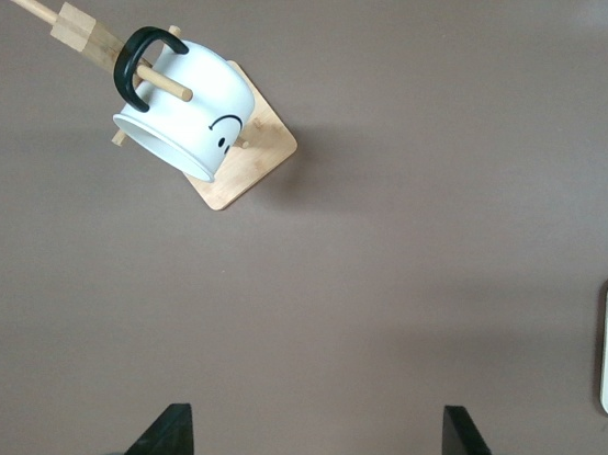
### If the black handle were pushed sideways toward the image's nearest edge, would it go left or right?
left

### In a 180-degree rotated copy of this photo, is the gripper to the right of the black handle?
no

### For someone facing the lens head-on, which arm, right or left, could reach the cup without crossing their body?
right

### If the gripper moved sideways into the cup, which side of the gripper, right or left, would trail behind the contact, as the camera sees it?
right

